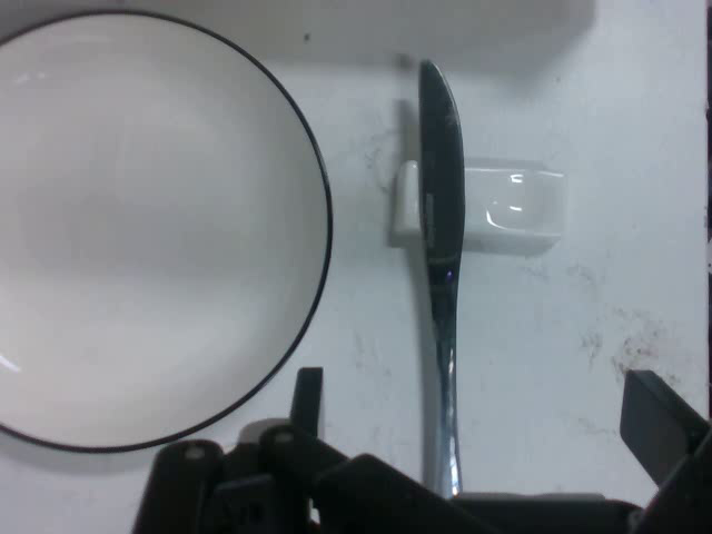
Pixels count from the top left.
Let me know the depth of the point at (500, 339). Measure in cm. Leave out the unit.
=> 29.5
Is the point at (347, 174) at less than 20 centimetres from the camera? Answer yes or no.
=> No
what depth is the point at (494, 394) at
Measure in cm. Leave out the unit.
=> 29.3
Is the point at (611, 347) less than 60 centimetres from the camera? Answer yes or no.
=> Yes
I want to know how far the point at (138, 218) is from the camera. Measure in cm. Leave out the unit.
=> 29.2
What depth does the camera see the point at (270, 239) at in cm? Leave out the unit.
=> 29.2
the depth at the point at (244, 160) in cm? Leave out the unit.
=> 29.5
